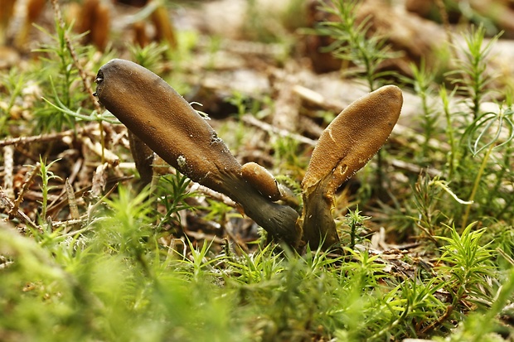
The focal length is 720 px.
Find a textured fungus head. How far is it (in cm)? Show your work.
Position in the image: (190, 142)
Endpoints: (100, 68), (298, 237)
Size in pixels = sqrt((298 - 100)**2 + (237 - 68)**2) = 260 px
Physical size ~ 6.0 cm
Distance from the camera = focal length * physical size / size in pixels = 720 * 6.0 / 260 = 16.6 cm
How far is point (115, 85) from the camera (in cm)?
16.0
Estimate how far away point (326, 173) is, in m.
0.17
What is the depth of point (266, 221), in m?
0.17
